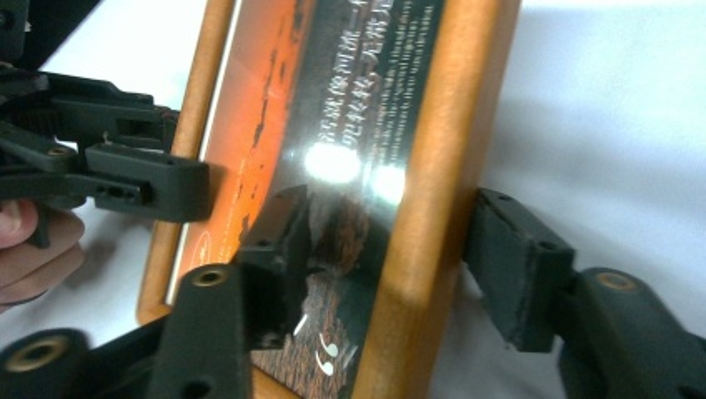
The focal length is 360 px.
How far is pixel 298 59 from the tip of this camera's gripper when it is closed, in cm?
6.3

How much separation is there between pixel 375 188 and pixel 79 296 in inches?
8.32

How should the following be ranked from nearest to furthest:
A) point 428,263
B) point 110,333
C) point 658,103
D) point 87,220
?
1. point 428,263
2. point 658,103
3. point 110,333
4. point 87,220

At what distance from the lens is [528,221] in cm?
7.5

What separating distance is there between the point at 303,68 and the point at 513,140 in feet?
0.248

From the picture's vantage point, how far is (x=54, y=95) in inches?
6.68

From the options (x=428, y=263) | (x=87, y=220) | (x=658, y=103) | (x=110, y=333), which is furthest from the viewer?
(x=87, y=220)

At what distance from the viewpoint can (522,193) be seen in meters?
0.116

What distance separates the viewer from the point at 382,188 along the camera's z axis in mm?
96

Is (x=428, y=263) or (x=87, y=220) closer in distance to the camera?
(x=428, y=263)

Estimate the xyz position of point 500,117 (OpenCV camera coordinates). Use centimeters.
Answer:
(5.4, -3.0, 13.1)

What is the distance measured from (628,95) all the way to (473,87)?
2.53 inches

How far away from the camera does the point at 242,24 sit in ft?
0.463

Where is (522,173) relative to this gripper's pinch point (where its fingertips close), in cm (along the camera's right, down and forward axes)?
(4.7, -1.7, 0.6)

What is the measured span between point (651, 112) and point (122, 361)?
0.148 m

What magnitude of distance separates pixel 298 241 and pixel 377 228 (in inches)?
0.92

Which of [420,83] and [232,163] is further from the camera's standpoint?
[232,163]

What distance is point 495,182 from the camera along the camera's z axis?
12.2 cm

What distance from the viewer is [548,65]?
0.429 feet

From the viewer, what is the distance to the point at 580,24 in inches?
5.20

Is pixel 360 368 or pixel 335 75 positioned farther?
pixel 335 75

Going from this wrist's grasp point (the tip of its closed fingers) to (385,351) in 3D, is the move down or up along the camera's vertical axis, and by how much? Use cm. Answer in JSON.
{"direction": "down", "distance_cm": 2.8}

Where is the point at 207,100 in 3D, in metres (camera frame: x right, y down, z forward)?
(-0.058, -0.040, 0.144)

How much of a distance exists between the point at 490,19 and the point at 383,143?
40mm

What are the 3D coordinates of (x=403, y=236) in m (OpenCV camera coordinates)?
(0.013, 0.009, 0.088)

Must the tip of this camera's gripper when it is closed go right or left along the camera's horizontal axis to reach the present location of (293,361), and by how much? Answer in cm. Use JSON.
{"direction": "left", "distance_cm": 2.5}

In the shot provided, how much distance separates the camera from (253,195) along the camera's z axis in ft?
0.400
